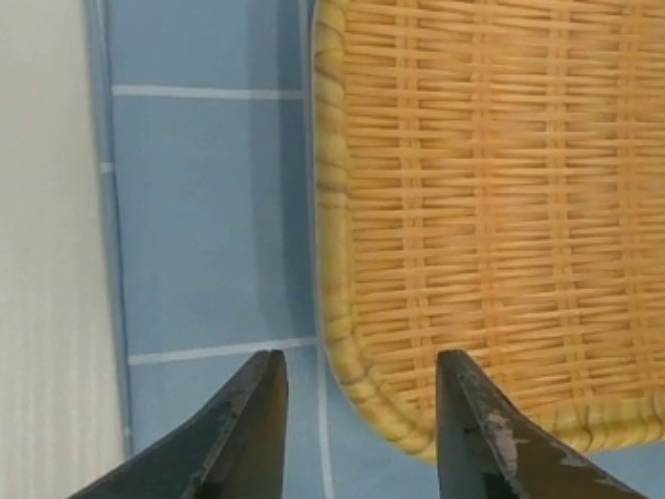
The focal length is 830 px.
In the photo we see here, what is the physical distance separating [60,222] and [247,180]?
0.193ft

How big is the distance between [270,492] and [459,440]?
3.6 centimetres

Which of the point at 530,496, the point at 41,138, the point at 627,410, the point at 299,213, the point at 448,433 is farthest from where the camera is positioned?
the point at 627,410

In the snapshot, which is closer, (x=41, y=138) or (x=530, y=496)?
(x=530, y=496)

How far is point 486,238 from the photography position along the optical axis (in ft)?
0.96

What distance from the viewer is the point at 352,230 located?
0.26m

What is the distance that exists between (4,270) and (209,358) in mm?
66

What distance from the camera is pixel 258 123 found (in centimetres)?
27.0

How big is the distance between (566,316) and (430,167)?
7.8cm

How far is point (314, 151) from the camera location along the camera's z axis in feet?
0.84

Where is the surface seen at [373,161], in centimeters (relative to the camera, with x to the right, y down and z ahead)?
(1.4, -2.8, 26.7)

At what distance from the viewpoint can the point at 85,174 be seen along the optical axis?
25.3cm

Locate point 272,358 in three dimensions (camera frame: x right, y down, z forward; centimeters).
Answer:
(-1.1, 2.0, 15.1)

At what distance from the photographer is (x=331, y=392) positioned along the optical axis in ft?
0.91

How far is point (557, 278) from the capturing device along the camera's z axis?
30.3 centimetres

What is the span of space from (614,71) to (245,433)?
25.3cm

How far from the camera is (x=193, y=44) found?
0.26 meters

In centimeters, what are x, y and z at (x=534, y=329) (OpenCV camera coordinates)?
(7.4, 2.9, 29.7)

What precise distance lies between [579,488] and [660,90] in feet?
0.88

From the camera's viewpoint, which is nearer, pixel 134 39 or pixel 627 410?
pixel 134 39

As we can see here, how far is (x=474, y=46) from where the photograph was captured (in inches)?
11.32

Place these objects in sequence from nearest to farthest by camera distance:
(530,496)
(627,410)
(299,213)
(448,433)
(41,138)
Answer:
(530,496) < (448,433) < (41,138) < (299,213) < (627,410)

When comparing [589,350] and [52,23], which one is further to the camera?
[589,350]
